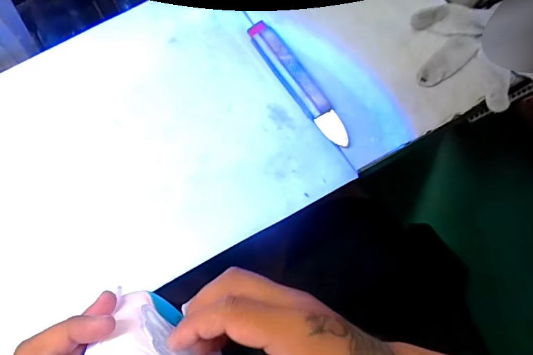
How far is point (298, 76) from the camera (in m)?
0.412
